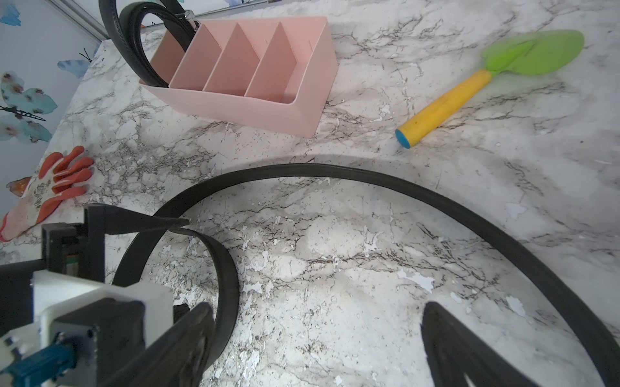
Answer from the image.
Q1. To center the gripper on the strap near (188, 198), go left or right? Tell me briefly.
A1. Going by the photo, left.

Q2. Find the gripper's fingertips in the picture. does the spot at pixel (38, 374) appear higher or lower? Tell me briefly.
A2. In the picture, the spot at pixel (38, 374) appears lower than the gripper's fingertips.

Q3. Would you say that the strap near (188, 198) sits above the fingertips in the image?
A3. Yes.

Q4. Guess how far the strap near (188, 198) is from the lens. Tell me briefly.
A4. Around 320 mm.

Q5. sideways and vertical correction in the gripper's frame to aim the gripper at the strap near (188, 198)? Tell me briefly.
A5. Shift 185 mm left and 63 mm down.

